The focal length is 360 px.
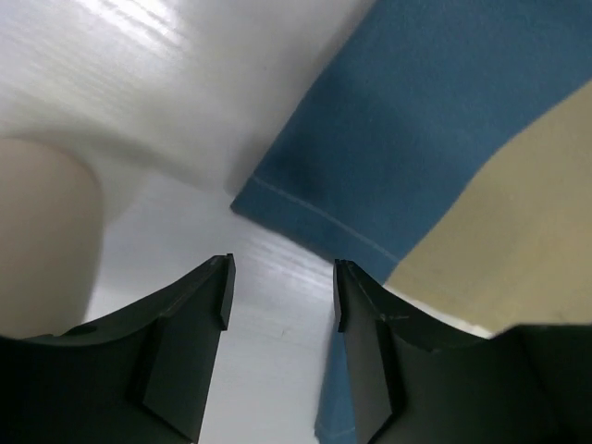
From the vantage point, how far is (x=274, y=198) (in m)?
0.170

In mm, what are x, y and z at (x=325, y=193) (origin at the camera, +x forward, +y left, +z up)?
(172, -14, 15)

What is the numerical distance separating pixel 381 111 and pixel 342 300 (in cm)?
8.2

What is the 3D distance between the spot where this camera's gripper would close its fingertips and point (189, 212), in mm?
52

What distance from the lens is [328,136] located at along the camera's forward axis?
0.522ft

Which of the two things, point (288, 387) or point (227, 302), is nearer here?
point (227, 302)

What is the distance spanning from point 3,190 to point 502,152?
22.8cm

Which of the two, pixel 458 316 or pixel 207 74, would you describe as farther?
pixel 458 316

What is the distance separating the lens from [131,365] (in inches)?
2.63

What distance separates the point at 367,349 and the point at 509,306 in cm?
19.8

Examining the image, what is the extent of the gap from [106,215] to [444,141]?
0.157 m

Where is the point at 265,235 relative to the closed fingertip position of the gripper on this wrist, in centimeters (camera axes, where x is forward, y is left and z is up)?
(3.1, 0.9, 1.2)

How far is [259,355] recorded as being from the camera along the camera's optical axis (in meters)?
0.222

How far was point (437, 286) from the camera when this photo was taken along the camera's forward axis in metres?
0.220

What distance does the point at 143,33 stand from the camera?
129mm

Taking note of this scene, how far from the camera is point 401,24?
13.9cm

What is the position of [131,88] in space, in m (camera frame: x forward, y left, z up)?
(0.137, 0.063, 0.052)

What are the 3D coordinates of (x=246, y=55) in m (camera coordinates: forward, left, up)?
(0.139, 0.019, 0.065)

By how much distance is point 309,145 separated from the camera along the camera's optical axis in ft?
0.525

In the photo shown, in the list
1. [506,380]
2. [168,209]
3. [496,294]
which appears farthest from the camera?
[496,294]

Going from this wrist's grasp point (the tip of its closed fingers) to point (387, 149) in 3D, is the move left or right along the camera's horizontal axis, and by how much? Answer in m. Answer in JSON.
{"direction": "right", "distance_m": 0.048}

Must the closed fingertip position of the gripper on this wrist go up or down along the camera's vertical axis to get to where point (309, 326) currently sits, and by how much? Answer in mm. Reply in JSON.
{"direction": "down", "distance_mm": 44}

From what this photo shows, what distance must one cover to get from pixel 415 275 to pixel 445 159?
0.072 meters

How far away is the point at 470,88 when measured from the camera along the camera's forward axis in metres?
0.157

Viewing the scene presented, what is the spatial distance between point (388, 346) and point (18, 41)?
0.153 metres

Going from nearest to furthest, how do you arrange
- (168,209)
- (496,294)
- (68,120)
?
(68,120), (168,209), (496,294)
